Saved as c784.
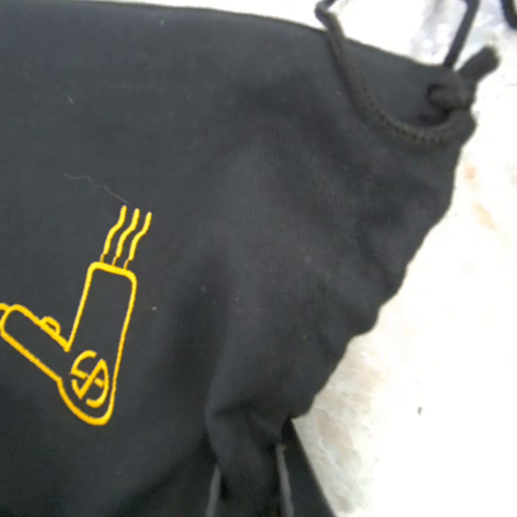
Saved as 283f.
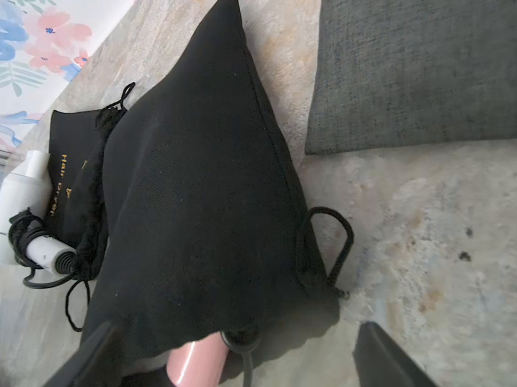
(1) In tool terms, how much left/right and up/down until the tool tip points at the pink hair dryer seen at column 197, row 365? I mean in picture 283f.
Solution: left 2.8cm and down 10.1cm
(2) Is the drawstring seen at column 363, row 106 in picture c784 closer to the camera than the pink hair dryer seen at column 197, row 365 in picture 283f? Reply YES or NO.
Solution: YES
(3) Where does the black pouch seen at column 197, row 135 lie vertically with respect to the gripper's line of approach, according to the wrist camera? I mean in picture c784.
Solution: up 7.3cm
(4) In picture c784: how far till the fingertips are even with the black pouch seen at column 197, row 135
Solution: around 4.4cm
